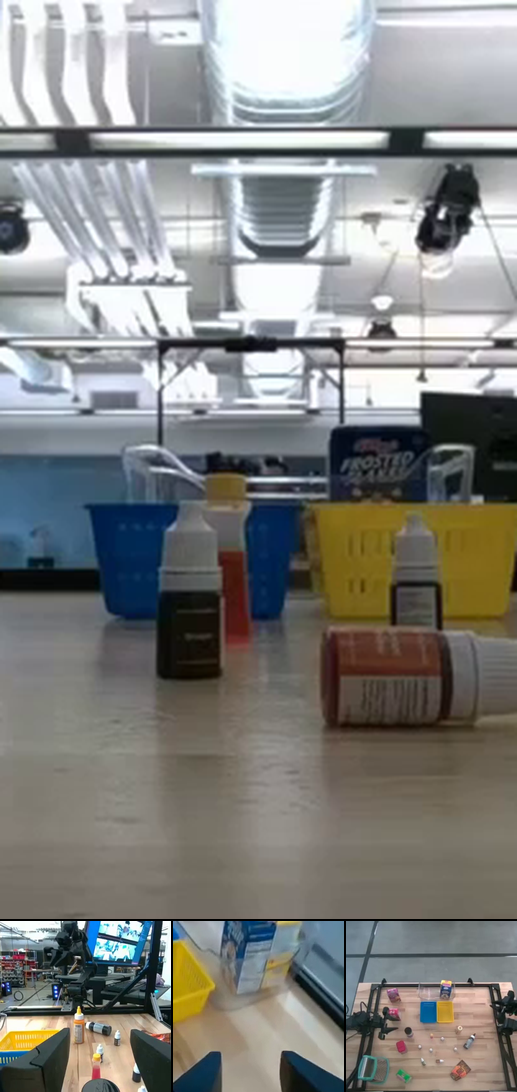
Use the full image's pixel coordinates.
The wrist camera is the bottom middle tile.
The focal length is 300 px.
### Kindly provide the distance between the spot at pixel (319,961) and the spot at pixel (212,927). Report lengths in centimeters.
About 151.8 centimeters

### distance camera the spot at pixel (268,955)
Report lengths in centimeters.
About 41.4 centimeters

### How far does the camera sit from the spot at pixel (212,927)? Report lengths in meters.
About 0.571 meters

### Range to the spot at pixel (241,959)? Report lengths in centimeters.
About 40.7 centimeters

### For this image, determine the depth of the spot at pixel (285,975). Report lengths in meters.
About 0.466 meters

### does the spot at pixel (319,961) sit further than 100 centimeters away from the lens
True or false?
True

